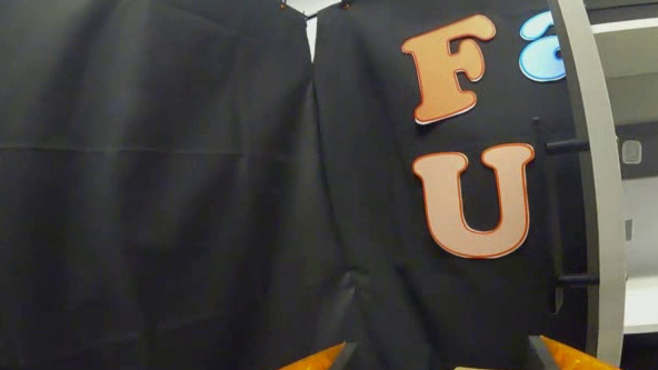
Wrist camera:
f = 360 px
Prompt: Is the point at (x=248, y=41) less than 200 cm from the camera? Yes or no?
Response: Yes.

Prompt: Report the depth value at the point at (x=624, y=159).
Response: 48.8 cm.

Prompt: Give the depth of the point at (x=291, y=315) relative to the camera.
Response: 86.3 cm.

Prompt: Estimate the true distance between the point at (x=270, y=248) and the point at (x=291, y=315).
Response: 20.0 cm.

